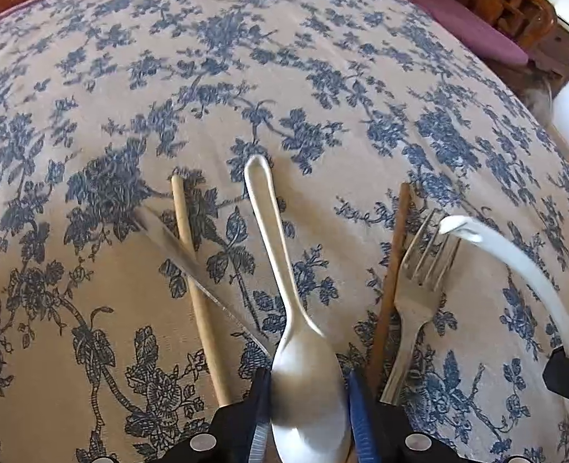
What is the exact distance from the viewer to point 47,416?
3.99 inches

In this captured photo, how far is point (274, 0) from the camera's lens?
0.329 meters

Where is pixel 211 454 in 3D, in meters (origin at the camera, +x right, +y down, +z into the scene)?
(-0.019, 0.052, 0.067)

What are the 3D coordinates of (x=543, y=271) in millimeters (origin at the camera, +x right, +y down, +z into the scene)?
(177, 19, 184)

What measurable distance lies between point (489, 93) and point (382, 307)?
0.303 m

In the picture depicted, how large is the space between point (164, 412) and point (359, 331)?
0.294 feet

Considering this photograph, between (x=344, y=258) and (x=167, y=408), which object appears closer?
(x=167, y=408)

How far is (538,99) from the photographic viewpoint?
1.185 meters

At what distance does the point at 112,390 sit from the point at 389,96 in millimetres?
263

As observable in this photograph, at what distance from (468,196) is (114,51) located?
29.8cm

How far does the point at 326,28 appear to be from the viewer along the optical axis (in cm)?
30.0

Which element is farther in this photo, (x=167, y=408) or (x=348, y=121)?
(x=348, y=121)

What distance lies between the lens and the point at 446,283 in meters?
0.163

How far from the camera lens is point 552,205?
22.6cm

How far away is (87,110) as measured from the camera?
19.4cm

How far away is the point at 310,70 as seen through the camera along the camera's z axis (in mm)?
247

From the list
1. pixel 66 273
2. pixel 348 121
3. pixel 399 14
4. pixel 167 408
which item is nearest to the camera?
pixel 167 408

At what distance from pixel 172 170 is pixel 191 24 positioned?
0.641ft

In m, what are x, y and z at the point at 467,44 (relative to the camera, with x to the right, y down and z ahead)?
(0.458, -0.521, 0.710)

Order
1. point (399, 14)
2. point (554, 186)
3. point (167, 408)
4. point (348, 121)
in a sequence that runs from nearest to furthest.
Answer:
point (167, 408) < point (348, 121) < point (554, 186) < point (399, 14)

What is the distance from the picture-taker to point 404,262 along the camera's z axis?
164 mm

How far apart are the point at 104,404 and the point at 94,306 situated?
0.139ft
